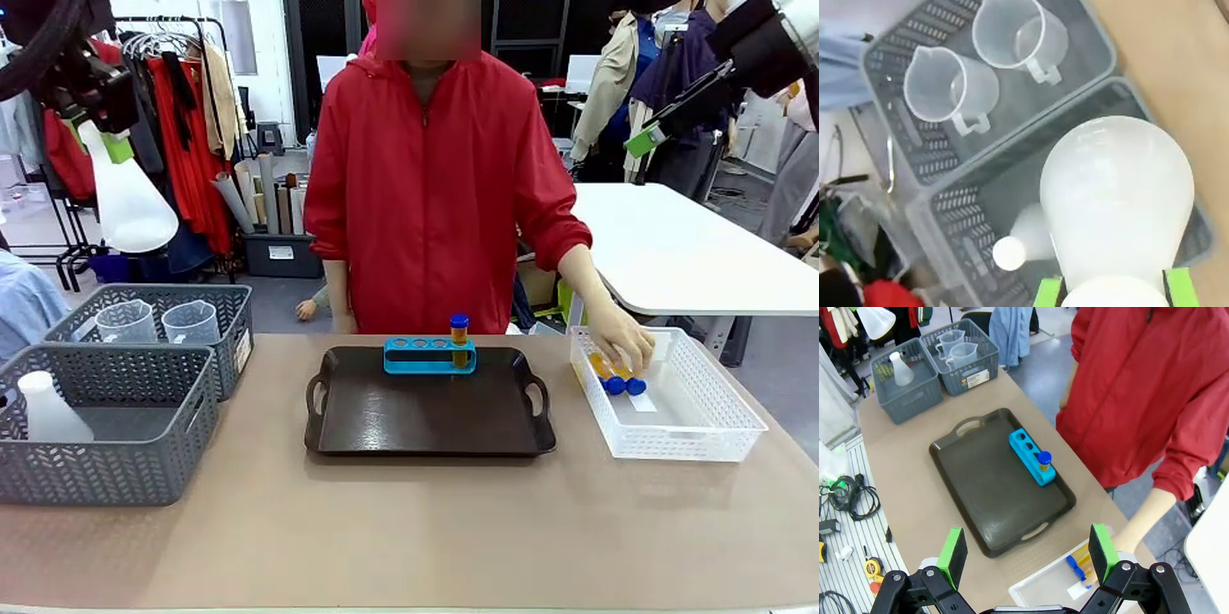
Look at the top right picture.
Find the depth of the translucent white conical flask at (1116, 199). Close to 17.8 centimeters.
Can you tell how far the surface at (1046, 139) is from the camera? 60.6 centimeters or so.
How far back from the lens is the surface at (914, 195)? Somewhere near 182.3 centimeters.
Estimate the true distance between the surface at (1038, 51) and the translucent white conical flask at (1116, 199). 36.8 centimeters or so.
